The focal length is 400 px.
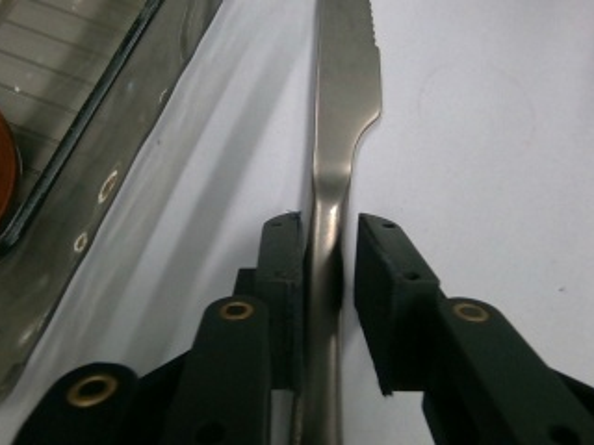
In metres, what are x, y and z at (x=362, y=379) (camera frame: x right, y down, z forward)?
(0.016, 0.039, 0.100)

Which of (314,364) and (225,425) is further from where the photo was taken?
(314,364)

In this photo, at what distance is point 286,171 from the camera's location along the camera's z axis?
0.393 ft

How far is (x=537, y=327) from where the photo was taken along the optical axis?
0.112 m

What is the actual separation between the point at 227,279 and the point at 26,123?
75mm

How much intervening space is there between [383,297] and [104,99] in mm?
74

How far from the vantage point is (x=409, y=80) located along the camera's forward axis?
0.432 ft

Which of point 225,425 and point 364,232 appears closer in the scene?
point 225,425

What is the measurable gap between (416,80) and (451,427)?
10.6cm

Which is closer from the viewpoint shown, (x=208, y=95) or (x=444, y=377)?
(x=444, y=377)

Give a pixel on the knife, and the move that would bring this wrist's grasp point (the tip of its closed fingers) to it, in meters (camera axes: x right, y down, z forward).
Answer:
(336, 186), offset (0.002, -0.017, -0.008)

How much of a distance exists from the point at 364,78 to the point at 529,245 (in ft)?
0.227

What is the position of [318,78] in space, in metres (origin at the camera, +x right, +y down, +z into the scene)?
(0.006, -0.042, 0.118)

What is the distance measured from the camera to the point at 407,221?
11.8 cm

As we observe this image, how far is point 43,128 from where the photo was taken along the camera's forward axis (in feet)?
0.381

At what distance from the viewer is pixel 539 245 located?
119 mm

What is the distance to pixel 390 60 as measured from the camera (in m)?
0.133

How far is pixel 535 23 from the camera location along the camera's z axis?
0.464ft
